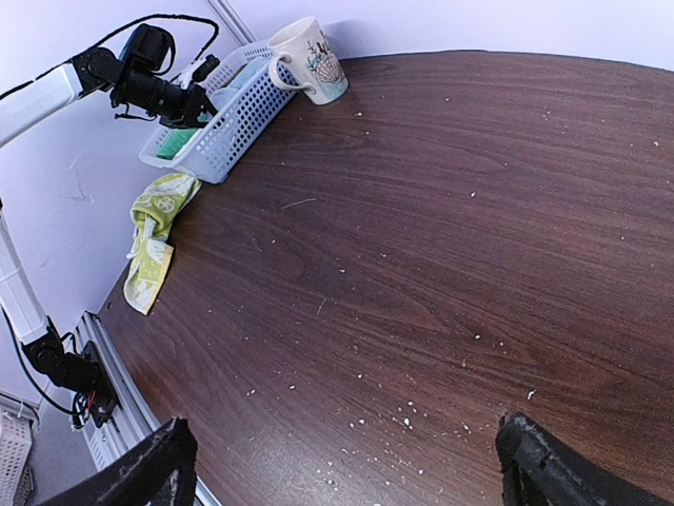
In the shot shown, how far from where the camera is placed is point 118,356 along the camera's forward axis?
500 millimetres

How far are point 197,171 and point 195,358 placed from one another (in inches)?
12.14

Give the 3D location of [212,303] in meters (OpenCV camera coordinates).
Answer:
(-0.172, 0.069, 0.450)

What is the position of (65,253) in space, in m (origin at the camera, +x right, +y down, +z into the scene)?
(-0.574, 0.006, 0.588)

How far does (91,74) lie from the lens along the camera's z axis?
0.368 meters

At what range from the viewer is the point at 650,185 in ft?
0.837

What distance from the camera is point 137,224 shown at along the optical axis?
0.564 metres

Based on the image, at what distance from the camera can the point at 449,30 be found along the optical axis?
1.572ft

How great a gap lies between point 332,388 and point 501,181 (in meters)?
0.266

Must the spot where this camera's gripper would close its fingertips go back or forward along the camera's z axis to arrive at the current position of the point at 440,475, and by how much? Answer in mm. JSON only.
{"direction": "forward", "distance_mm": 138}

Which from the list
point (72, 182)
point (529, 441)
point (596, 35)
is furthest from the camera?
point (72, 182)

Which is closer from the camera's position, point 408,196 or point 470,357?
point 470,357

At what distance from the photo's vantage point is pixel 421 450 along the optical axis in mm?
248

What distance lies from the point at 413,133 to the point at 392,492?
40.4 cm

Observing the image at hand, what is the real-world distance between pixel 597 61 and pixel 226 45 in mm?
770

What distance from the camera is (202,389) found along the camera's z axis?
38.2 centimetres

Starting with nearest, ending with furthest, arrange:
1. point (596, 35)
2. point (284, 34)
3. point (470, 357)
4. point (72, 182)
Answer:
point (470, 357) < point (596, 35) < point (284, 34) < point (72, 182)

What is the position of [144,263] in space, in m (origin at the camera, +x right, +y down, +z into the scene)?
(-0.341, 0.021, 0.554)

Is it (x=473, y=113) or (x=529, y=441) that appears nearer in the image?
(x=529, y=441)

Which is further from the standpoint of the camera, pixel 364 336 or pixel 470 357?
pixel 364 336

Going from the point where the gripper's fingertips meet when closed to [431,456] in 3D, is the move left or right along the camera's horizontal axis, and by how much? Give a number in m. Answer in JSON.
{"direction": "right", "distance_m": 0.068}

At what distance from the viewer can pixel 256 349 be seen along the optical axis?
377mm

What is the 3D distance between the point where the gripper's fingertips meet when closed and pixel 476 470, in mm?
196

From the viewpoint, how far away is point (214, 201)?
585 millimetres

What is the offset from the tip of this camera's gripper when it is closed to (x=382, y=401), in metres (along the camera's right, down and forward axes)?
(0.033, 0.073, 0.193)

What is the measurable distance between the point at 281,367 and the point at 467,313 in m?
0.190

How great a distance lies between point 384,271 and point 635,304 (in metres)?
0.239
